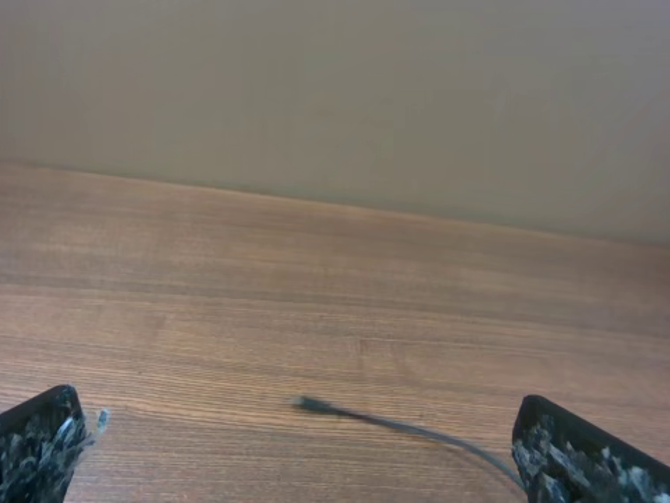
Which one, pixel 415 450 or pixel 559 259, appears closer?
pixel 415 450

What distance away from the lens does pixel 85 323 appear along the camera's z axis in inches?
13.47

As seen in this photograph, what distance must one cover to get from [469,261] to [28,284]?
0.458 m

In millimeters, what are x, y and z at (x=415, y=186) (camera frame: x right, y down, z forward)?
(111, -91, 643)

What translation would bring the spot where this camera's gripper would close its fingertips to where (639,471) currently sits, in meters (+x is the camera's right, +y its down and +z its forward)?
(0.050, -0.003, -0.029)

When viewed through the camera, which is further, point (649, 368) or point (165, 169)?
point (165, 169)

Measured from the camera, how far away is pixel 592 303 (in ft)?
1.688

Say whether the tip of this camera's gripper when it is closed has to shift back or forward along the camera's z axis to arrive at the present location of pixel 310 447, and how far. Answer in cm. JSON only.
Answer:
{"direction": "forward", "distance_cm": 19.2}

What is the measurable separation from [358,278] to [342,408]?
0.175m

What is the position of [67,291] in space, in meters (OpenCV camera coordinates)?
(-0.229, 0.034, 0.371)

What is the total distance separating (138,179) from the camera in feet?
1.927

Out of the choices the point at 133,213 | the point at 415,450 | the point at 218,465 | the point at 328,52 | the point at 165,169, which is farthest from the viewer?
the point at 165,169

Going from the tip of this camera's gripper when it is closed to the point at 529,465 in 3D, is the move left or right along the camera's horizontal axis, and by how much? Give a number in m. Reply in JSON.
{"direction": "right", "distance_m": 0.046}

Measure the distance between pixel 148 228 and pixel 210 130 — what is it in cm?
16.7

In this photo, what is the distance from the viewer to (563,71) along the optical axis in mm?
580

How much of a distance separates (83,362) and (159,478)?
0.363 ft

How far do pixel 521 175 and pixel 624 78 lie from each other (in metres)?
0.164

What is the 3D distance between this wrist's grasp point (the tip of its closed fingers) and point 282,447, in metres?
0.210

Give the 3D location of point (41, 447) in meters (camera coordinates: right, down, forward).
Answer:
(-0.052, 0.035, 0.077)

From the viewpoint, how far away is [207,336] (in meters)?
0.356

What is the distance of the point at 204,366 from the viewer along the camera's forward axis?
0.328m

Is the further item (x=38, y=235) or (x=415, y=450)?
(x=38, y=235)

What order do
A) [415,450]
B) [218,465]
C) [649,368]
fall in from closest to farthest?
[218,465]
[415,450]
[649,368]

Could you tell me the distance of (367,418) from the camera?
316mm

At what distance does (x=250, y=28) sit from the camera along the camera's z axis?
0.521 metres

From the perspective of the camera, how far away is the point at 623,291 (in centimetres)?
55.1

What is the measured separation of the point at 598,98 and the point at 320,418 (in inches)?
21.65
